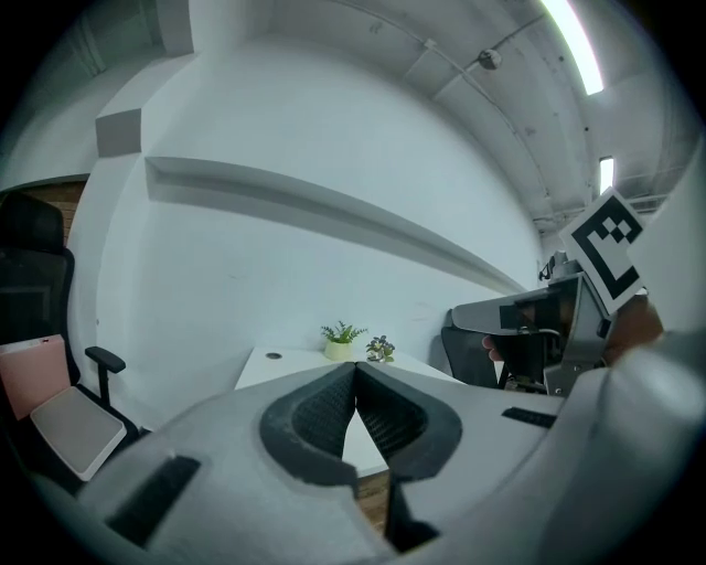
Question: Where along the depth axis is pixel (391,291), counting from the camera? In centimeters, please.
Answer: 94.5 centimeters

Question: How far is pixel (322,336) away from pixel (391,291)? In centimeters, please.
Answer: 45.2 centimeters

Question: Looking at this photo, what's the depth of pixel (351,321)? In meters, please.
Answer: 0.846 meters

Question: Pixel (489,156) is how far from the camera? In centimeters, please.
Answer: 148.6 centimeters

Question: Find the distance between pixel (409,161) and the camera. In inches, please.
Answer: 33.3 inches

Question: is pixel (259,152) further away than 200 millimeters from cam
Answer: yes

